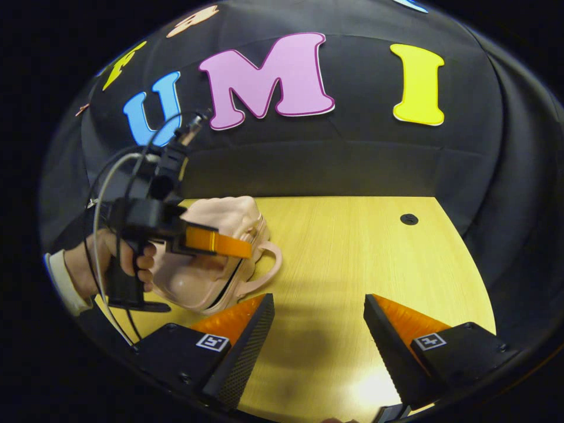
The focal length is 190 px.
farther-by the spot at pixel (247, 174) vs the spot at pixel (428, 311): 41 cm
more remote of the spot at pixel (235, 112) and the spot at pixel (259, 154): The spot at pixel (259, 154)
range to the yellow table seen at (360, 258): 39 cm
depth reading for the spot at pixel (440, 143): 38 cm
the spot at pixel (466, 243) distance to camera: 51 cm
